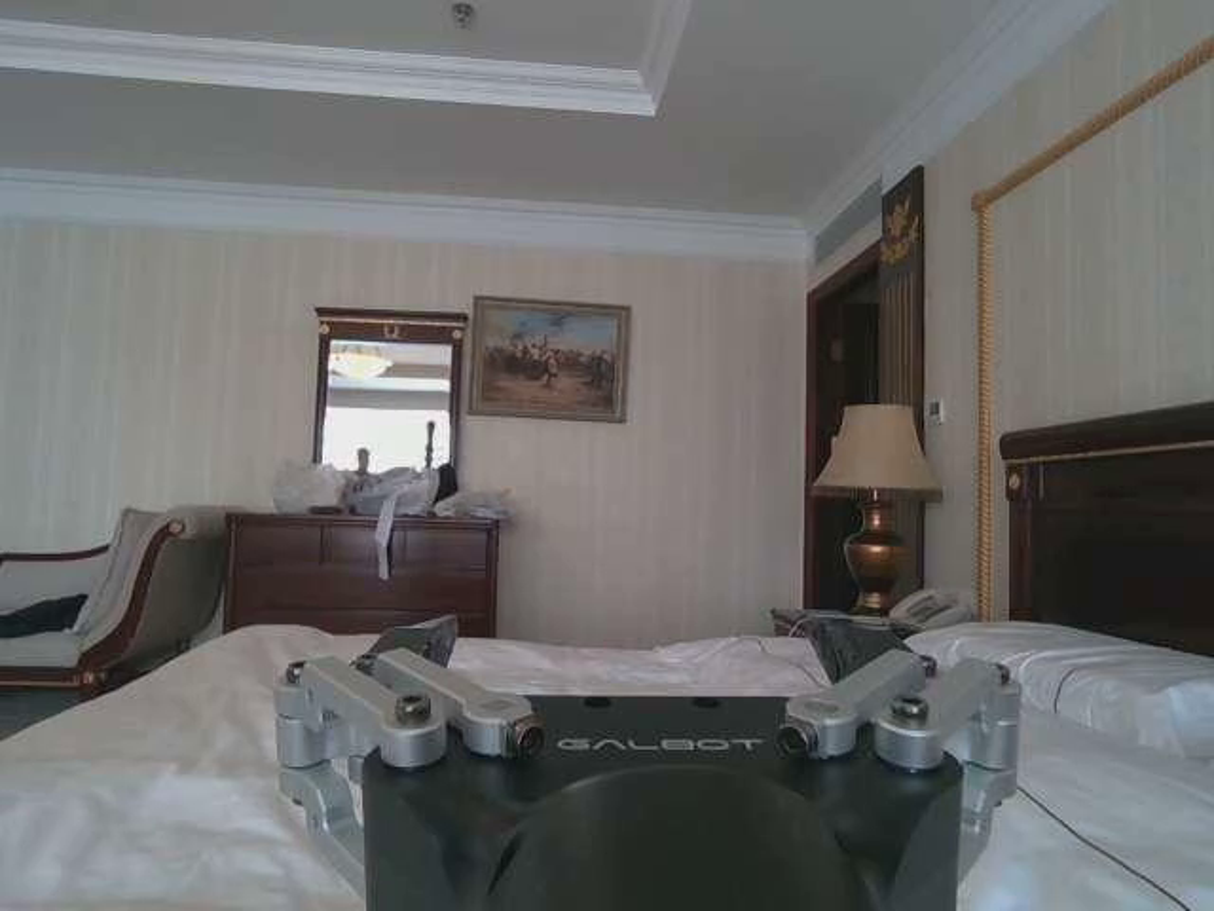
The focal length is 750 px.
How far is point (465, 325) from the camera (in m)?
3.79
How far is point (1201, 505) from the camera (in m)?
1.53
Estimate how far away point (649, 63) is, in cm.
276.8
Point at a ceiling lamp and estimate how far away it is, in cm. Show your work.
Location: (355, 361)
Edges: (329, 362), (391, 362)
Size in pixels = 391 - 329 = 62 px
True size ≈ 30.7 cm
Depth = focal length · true size / size in pixels = 750 · 30.7 / 62 = 371.4 cm
